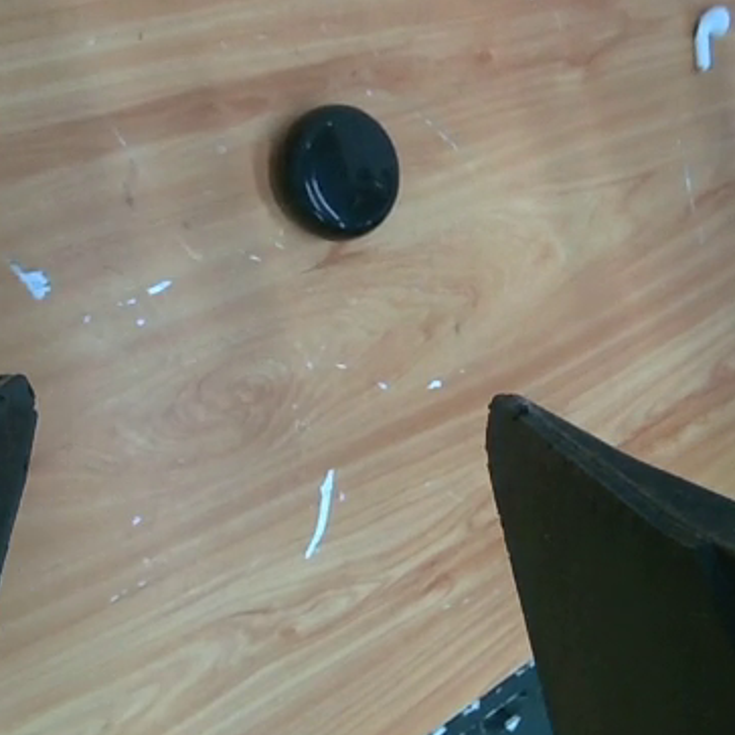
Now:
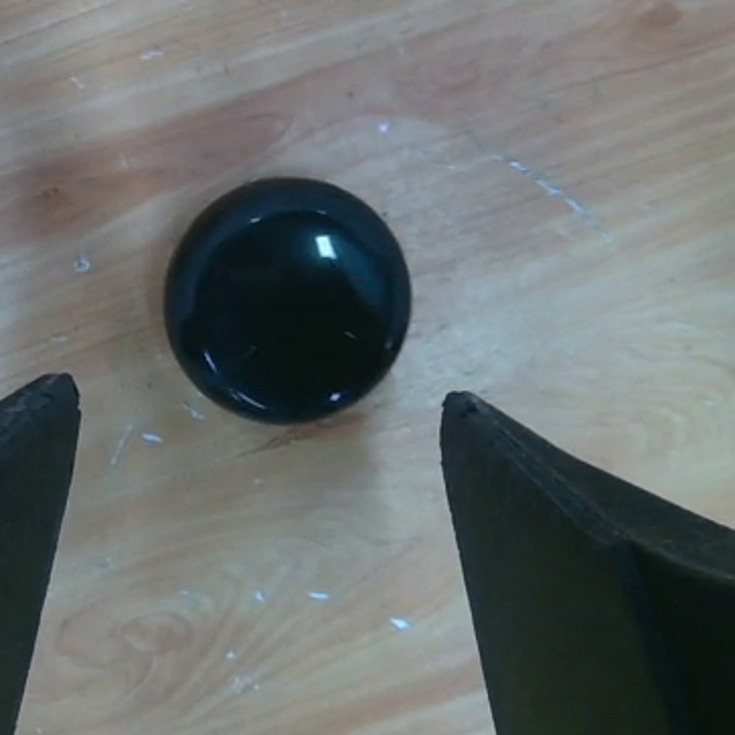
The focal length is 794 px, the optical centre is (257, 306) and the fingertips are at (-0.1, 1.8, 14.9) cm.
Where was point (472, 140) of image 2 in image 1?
[408, 106]
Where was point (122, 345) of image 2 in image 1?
[241, 199]
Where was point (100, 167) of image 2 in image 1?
[234, 93]
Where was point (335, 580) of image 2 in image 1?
[349, 356]
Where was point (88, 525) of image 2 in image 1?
[215, 315]
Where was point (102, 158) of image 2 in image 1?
[235, 89]
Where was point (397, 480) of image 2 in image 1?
[379, 294]
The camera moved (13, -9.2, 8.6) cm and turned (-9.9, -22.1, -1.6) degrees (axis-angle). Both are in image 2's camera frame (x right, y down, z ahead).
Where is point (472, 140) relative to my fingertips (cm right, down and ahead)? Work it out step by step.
In image 1: (408, 106)
Lens distortion: small
Corrected for the turn = (408, 106) rotated by (9.9, 22.1, 1.6) degrees = (806, -91)
Parallax in x = 806 − 472 = 334 px
Pixels from centre = 806 − 257 = 549 px
Depth = (focal length × move right − pixels from centre × move ahead) / parallax = (794 × 13 − 549 × 8.6) / 334 = (10322 − 4721.4) / 334 = 5600.6 / 334 = 16.8 cm
Right of the camera = (x − centre x) × depth / focal length = (472 − 257) × 16.8 / 794 = 4.5 cm
Down from the camera = (y − centre y) × depth / focal length = (140 − 306) × 16.8 / 794 = -3.5 cm
Offset = (right, down, depth) − fingertips = (4.5, -3.5, 16.8) − (-0.1, 1.8, 14.9) = (4.6, -5.3, 1.9) cm
If I closed now, would that point be between the fingertips? no
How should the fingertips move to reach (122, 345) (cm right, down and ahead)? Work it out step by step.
In image 1: (241, 199)
Lens distortion: small
Corrected for the turn = (241, 199) rotated by (9.9, 22.1, 1.6) degrees = (573, 43)
Parallax in x = 573 − 122 = 451 px
Pixels from centre = 573 − 257 = 316 px
Depth = (focal length × move right − pixels from centre × move ahead) / parallax = (794 × 13 − 316 × 8.6) / 451 = (10322 − 2717.6) / 451 = 7604.4 / 451 = 16.9 cm
Right of the camera = (x − centre x) × depth / focal length = (122 − 257) × 16.9 / 794 = -2.9 cm
Down from the camera = (y − centre y) × depth / focal length = (345 − 306) × 16.9 / 794 = 0.8 cm
Offset = (right, down, depth) − fingertips = (-2.9, 0.8, 16.9) − (-0.1, 1.8, 14.9) = (-2.8, -1.0, 2.0) cm
If I closed now, would that point be between the fingertips? no
